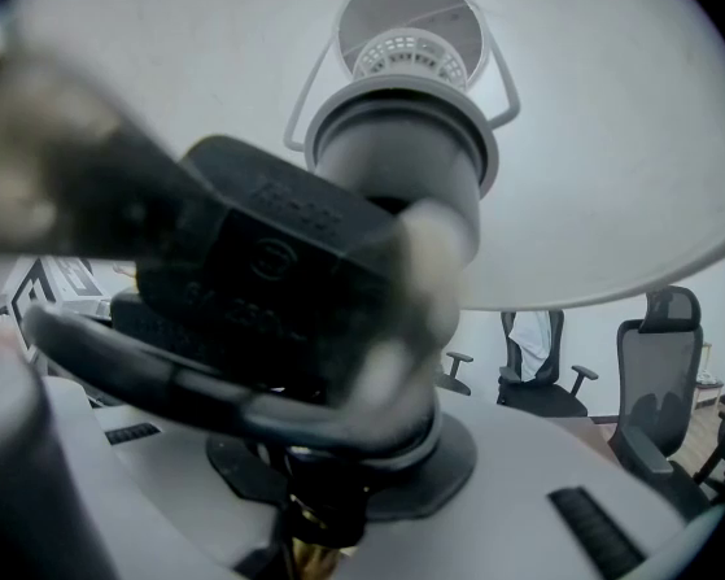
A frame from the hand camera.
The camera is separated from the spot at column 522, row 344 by 118 centimeters.
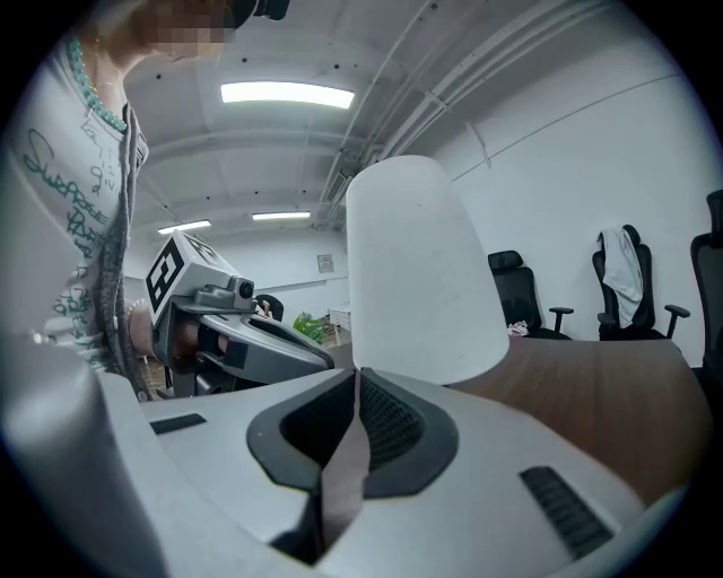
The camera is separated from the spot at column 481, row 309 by 10 centimeters.
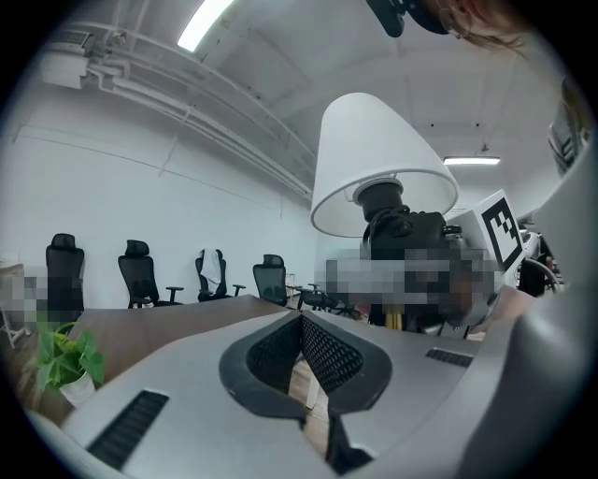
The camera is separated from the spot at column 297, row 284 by 362 centimeters.
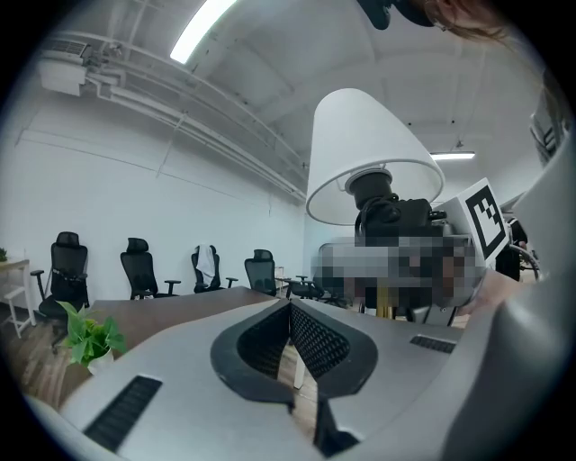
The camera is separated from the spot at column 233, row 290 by 116 centimeters.
